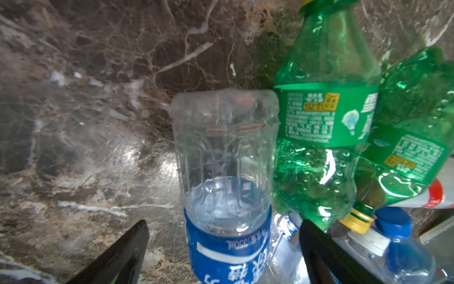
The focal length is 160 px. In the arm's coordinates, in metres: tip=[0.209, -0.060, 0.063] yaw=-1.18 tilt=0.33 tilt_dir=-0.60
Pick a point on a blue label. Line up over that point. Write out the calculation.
Blue label: at (227, 260)
Going straight down, the gripper lands at: (221, 229)
Offset right in the image ~ 0.002 m
Offset up in the image ~ -0.014 m
Image right, in the arm's axes = (cos(yaw), sin(yaw)) = (cos(-1.18), sin(-1.18)) = (0.381, -0.925)
Image up, in the arm's axes = (-sin(yaw), cos(yaw)) = (0.925, 0.381)
Move = offset right * image right + offset up * image up = 0.002 * (0.381, -0.925) + (-0.014) * (0.925, 0.381) = (-0.012, -0.007) m
Goal = tip + move = (0.209, -0.060) + (-0.012, -0.007) = (0.197, -0.067) m
Distance to move = sqrt((-0.012)**2 + (-0.007)**2) = 0.014 m
Lined up before moving (within 0.02 m)? 0.014 < 0.02, so yes
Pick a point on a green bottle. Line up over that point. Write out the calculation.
Green bottle: at (327, 80)
Going straight down, the gripper lands at: (221, 229)
Offset right in the image ~ 0.062 m
Offset up in the image ~ 0.078 m
Image right, in the arm's axes = (cos(yaw), sin(yaw)) = (cos(-1.18), sin(-1.18)) = (0.381, -0.925)
Image up, in the arm's axes = (-sin(yaw), cos(yaw)) = (0.925, 0.381)
Move = offset right * image right + offset up * image up = 0.062 * (0.381, -0.925) + 0.078 * (0.925, 0.381) = (0.096, -0.028) m
Goal = tip + move = (0.209, -0.060) + (0.096, -0.028) = (0.305, -0.088) m
Distance to move = sqrt(0.096**2 + (-0.028)**2) = 0.100 m
Lined up before moving (within 0.02 m)? 0.100 >= 0.02, so no
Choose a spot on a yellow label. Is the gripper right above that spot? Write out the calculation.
Yellow label: at (393, 160)
Going straight down, the gripper lands at: (221, 229)
Offset right in the image ~ 0.147 m
Offset up in the image ~ 0.022 m
Image right, in the arm's axes = (cos(yaw), sin(yaw)) = (cos(-1.18), sin(-1.18)) = (0.381, -0.925)
Image up, in the arm's axes = (-sin(yaw), cos(yaw)) = (0.925, 0.381)
Move = offset right * image right + offset up * image up = 0.147 * (0.381, -0.925) + 0.022 * (0.925, 0.381) = (0.076, -0.128) m
Goal = tip + move = (0.209, -0.060) + (0.076, -0.128) = (0.285, -0.188) m
Distance to move = sqrt(0.076**2 + (-0.128)**2) = 0.149 m
Lined up (within 0.02 m)? 0.149 >= 0.02, so no
